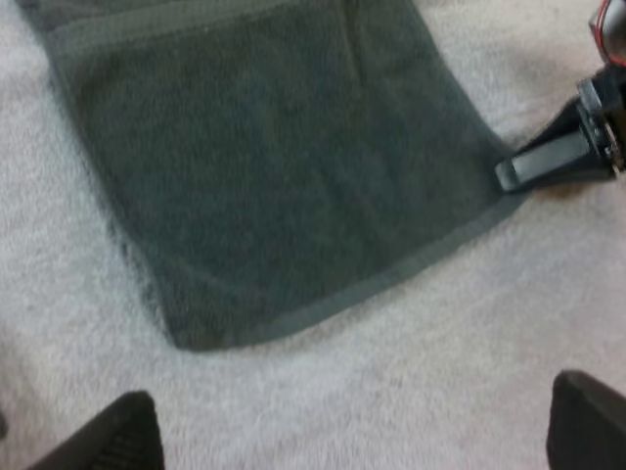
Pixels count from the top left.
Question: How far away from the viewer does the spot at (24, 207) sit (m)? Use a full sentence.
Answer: The spot at (24, 207) appears at a camera distance of 0.280 m.

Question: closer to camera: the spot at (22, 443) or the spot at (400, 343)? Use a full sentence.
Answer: For the spot at (22, 443) versus the spot at (400, 343), closer to the camera is the spot at (22, 443).

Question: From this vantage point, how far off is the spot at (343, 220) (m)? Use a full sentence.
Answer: The camera is separated from the spot at (343, 220) by 0.329 m.

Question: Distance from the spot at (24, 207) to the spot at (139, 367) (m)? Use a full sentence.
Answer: The direct distance between the spot at (139, 367) and the spot at (24, 207) works out to 0.092 m.

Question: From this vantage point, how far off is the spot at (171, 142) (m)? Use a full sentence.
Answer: The range from the camera to the spot at (171, 142) is 0.311 m.

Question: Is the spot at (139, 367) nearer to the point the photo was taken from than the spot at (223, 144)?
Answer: yes

